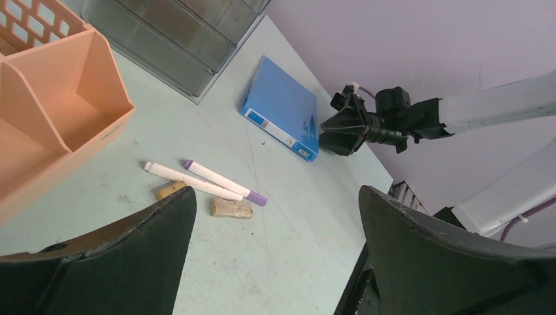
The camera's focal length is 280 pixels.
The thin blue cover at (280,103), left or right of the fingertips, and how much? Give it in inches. 0.2 to the right
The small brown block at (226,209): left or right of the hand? left
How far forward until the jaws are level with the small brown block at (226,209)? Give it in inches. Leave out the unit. 3.4
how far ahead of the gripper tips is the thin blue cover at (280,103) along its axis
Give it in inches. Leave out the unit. 13.6
